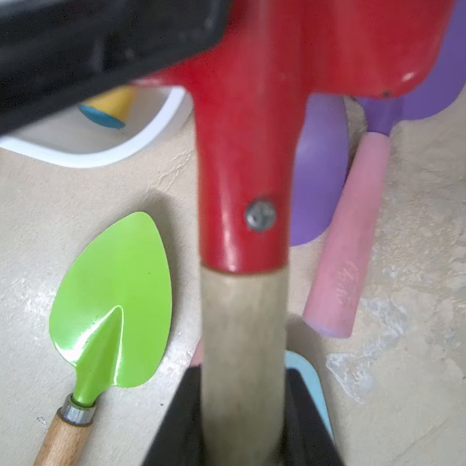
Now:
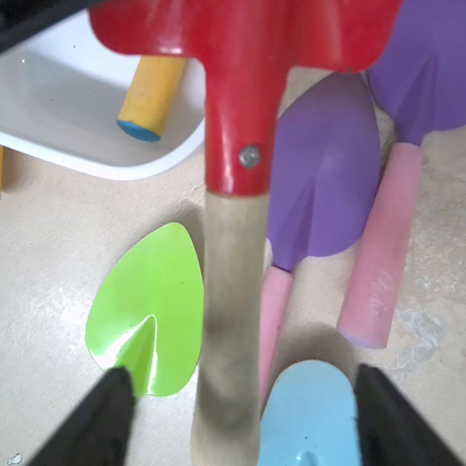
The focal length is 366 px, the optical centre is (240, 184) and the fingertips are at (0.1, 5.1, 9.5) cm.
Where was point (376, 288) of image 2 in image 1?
[341, 278]
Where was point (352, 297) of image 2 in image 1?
[318, 287]
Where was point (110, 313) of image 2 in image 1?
[76, 305]
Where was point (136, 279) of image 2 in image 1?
[102, 270]
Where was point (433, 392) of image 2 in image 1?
[398, 379]
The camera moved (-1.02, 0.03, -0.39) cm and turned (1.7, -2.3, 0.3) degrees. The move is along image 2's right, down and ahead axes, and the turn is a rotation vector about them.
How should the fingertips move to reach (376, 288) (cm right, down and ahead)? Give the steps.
In image 1: (341, 278)
Lens distortion: small
With the camera's turn undone = (341, 278) rotated by (-1.7, 2.3, -0.3) degrees = (358, 290)
Disparity in x = 358 - 376 = -18 px
Pixels from centre = 358 - 240 = 118 px
Depth = (focal length * move right - pixels from centre * move ahead) / disparity = (366 * (-1.02) - 118 * (-0.39)) / (-18) = (-373.32 - (-46.02)) / (-18) = -327.3 / (-18) = 18.2 cm
Right of the camera ~ 6.8 cm
Down from the camera ~ 4.8 cm
Offset = (right, down, depth) - fingertips = (6.8, 4.8, 18.2) - (0.1, 5.1, 9.5) = (6.7, -0.3, 8.7) cm
If I closed now, would that point be between the fingertips? no
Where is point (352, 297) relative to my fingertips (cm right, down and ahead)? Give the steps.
In image 1: (318, 287)
Lens distortion: small
With the camera's turn undone = (318, 287) rotated by (-1.7, 2.3, -0.3) degrees = (335, 299)
Disparity in x = 335 - 352 = -17 px
Pixels from centre = 335 - 240 = 95 px
Depth = (focal length * move right - pixels from centre * move ahead) / disparity = (366 * (-1.02) - 95 * (-0.39)) / (-17) = (-373.32 - (-37.05)) / (-17) = -336.27 / (-17) = 19.8 cm
Right of the camera ~ 6.1 cm
Down from the camera ~ 5.7 cm
Offset = (right, down, depth) - fingertips = (6.1, 5.7, 19.8) - (0.1, 5.1, 9.5) = (6.0, 0.6, 10.3) cm
If I closed now, would that point be between the fingertips? no
